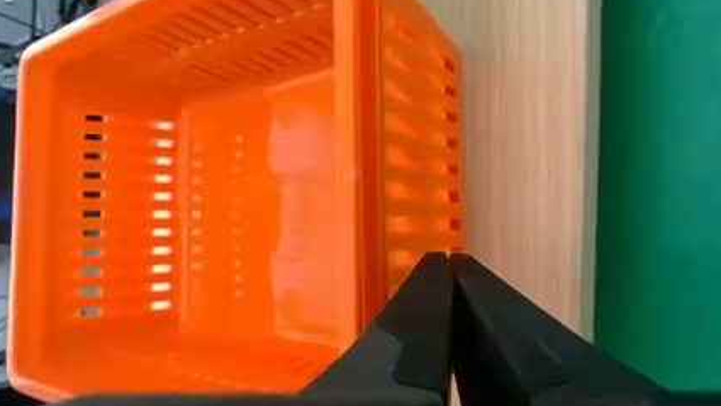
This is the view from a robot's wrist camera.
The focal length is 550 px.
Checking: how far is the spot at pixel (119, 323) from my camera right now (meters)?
0.222 m.

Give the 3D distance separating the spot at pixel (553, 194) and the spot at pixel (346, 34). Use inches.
2.6 in.

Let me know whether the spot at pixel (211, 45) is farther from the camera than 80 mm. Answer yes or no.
Yes.

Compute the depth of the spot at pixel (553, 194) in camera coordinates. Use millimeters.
136 mm.

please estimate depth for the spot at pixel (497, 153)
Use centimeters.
14.6 cm.

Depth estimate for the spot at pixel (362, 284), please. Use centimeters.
10.5 cm.

